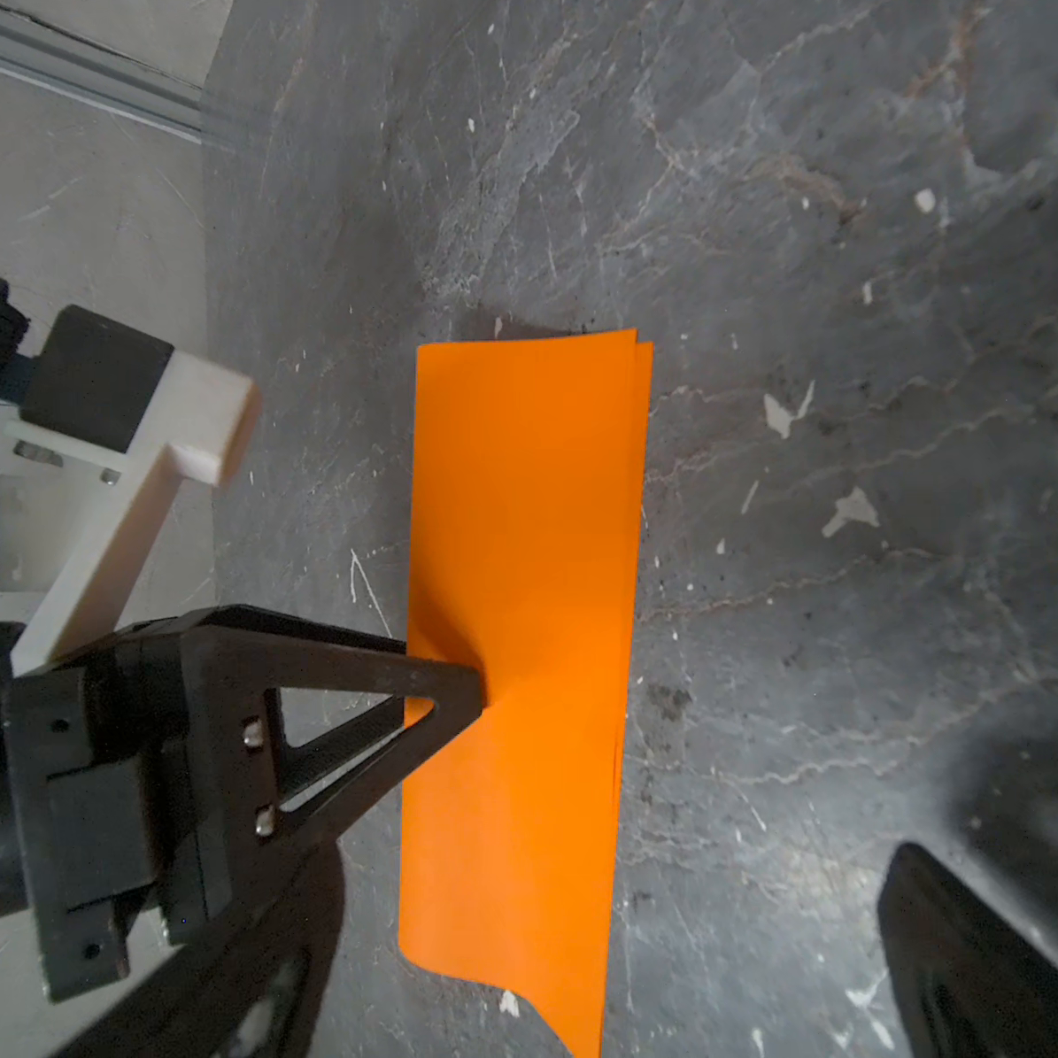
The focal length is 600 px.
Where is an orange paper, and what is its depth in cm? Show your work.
Location: (533, 413)
Edge pixels: (492, 985), (536, 341)
Size in pixels = √((536 − 492)² + (985 − 341)²) = 646 px
Physical size ≈ 19.5 cm
Distance = focal length × physical size ÷ size in pixels = 600 × 19.5 ÷ 646 = 18.1 cm
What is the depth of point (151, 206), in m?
0.581
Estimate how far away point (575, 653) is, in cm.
17.1
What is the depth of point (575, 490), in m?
0.169
